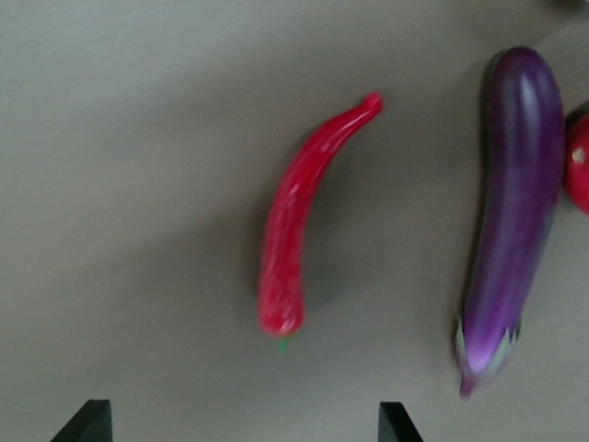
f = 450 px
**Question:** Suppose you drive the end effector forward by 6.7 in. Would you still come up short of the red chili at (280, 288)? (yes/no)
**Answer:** No.

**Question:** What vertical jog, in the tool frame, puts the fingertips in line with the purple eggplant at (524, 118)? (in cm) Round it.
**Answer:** You'd move 12 cm up.

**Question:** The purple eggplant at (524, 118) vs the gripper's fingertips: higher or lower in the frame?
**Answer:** In the frame, the purple eggplant at (524, 118) appears higher than the gripper's fingertips.

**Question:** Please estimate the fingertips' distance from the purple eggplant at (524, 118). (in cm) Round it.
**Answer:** Something like 22 cm.

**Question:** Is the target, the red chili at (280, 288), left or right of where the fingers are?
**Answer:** Right, that's it.

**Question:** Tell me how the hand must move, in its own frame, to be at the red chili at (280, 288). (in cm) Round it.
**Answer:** Move 1 cm right, 2 cm up and 12 cm forward.

